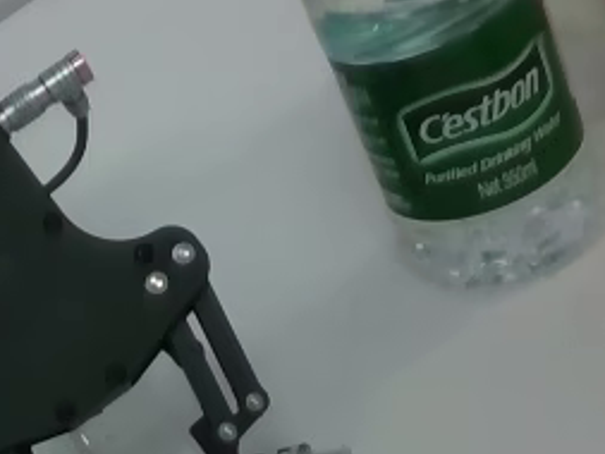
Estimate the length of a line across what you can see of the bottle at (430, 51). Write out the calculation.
Actual size ≈ 5.5 cm
Edge pixels: (339, 80), (545, 16)
Size in the image = √((545 − 339)² + (80 − 16)²) = 216 px
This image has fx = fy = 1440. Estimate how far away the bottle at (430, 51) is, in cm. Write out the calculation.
Distance = focal length × actual size / size in the image = 1440 × 5.5 / 216 = 36.7 cm
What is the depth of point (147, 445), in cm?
45.4
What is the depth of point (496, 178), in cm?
40.1
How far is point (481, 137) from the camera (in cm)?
39.4
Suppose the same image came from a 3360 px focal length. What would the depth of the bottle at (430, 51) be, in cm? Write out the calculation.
Distance = focal length × actual size / size in the image = 3360 × 5.5 / 216 = 85.6 cm
